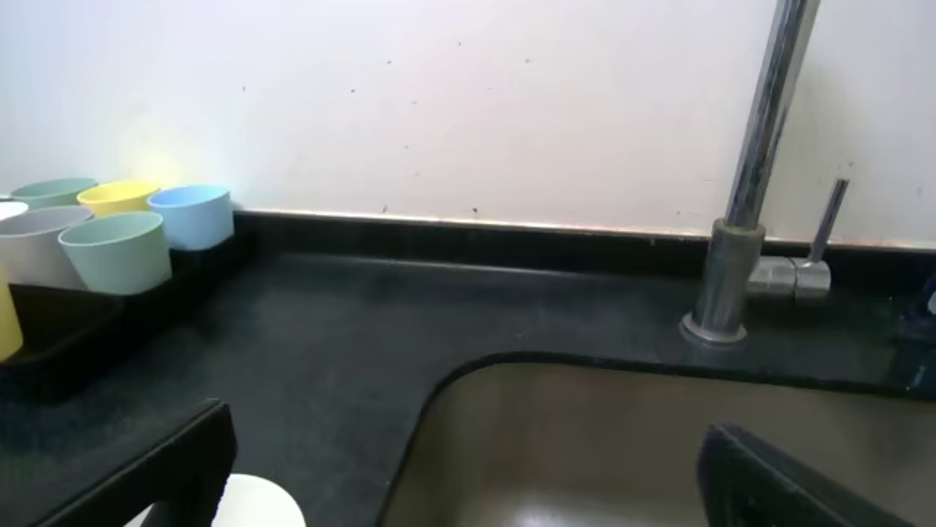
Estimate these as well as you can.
(1) From the wrist camera view, is the faucet at x=746, y=192 on the gripper's left side?
A) No B) Yes
Solution: A)
(2) Would moving the gripper 0.6 meters in its pointing direction leave it still before the faucet at x=746, y=192?
A) No B) Yes
Solution: A)
